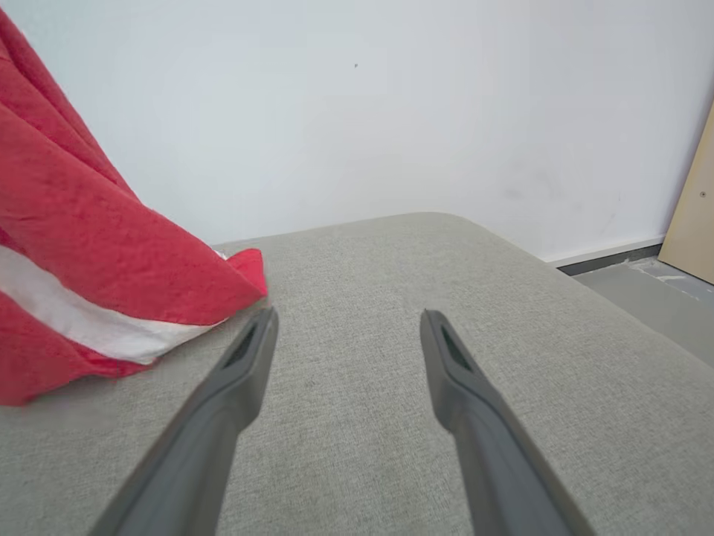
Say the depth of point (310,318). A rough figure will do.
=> 29 cm
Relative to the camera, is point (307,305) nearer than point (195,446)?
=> no
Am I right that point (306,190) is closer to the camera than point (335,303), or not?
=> no
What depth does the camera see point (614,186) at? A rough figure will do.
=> 87 cm
